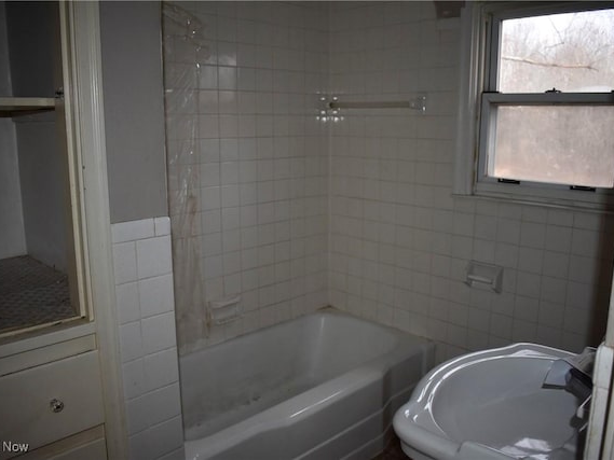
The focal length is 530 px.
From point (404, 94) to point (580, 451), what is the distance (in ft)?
6.38

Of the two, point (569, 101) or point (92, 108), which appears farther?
point (569, 101)

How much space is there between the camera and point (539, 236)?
2286 mm

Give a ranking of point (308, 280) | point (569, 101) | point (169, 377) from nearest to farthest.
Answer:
point (169, 377), point (569, 101), point (308, 280)

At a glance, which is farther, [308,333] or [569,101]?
[308,333]

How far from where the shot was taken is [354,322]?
9.91 feet

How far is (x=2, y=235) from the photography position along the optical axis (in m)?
1.96

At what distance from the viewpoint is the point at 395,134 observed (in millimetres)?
2748

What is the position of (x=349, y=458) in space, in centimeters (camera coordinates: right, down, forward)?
(19, 100, 234)

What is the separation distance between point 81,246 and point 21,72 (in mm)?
869

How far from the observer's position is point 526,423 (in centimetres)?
135

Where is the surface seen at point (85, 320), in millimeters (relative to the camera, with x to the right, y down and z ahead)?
(-592, 243, 1434)

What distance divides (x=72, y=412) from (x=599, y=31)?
2.27m

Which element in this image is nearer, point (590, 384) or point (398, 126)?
point (590, 384)

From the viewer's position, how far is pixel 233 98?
101 inches

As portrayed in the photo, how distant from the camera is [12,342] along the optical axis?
1306 millimetres

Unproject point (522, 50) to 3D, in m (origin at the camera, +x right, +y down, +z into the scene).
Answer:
(0.94, -0.78, 2.30)

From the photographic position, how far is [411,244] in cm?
276

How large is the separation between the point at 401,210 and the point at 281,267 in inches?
28.7

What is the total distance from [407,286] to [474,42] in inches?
48.8

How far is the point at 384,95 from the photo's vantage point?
2.76 m

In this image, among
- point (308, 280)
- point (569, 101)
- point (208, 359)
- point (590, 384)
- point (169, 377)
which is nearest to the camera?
point (590, 384)

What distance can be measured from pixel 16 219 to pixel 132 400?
2.92ft
